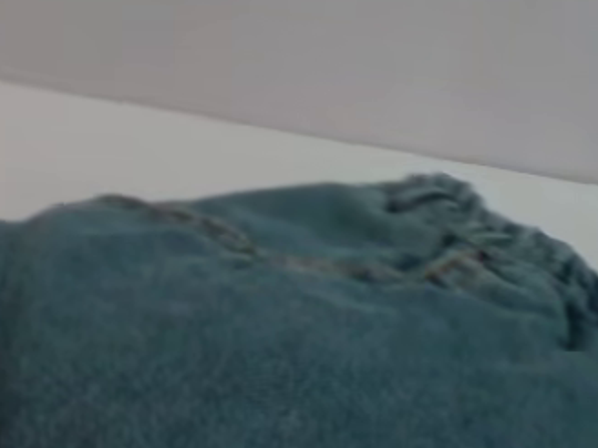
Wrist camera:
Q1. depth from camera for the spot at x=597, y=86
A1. 67.7 cm

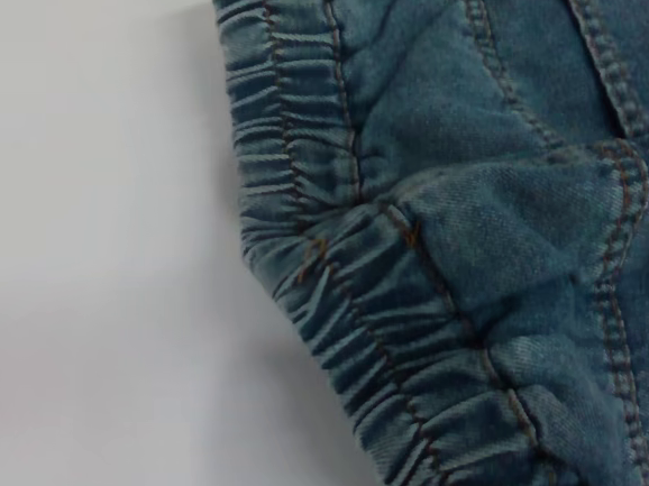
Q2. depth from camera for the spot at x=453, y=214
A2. 26.3 cm

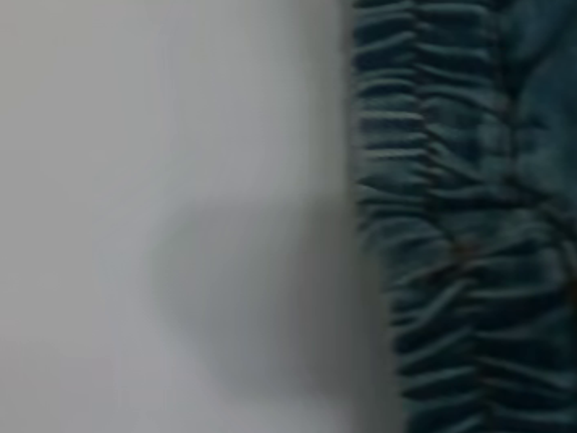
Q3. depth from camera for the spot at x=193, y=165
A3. 35.0 cm

